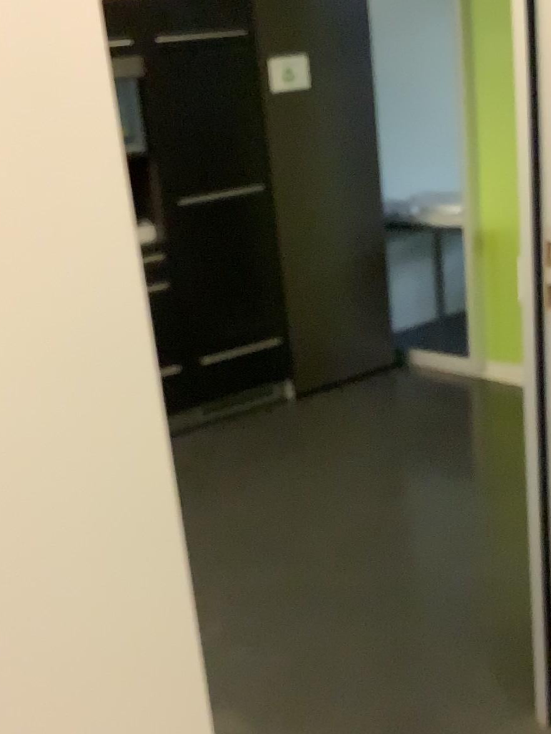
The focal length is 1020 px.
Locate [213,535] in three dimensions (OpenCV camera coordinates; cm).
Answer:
(-22, 59, 354)

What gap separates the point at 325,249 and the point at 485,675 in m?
2.86

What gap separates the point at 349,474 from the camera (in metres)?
4.00

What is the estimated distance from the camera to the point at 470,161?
4.86 meters

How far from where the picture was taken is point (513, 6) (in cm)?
370

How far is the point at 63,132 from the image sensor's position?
1252mm

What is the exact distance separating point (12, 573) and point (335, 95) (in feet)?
13.3

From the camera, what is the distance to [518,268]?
4110 millimetres

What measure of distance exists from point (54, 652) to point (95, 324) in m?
0.42

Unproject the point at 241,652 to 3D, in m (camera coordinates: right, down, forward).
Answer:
(-0.09, 0.78, 2.74)

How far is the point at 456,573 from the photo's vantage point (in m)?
3.07

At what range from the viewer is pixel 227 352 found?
15.6ft

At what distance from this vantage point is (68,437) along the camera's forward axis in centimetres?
128

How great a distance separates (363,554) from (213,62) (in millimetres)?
2381

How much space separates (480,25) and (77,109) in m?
3.77

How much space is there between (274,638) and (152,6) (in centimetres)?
283

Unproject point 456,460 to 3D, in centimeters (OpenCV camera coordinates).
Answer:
(71, 37, 402)

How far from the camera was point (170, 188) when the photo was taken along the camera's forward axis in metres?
4.46
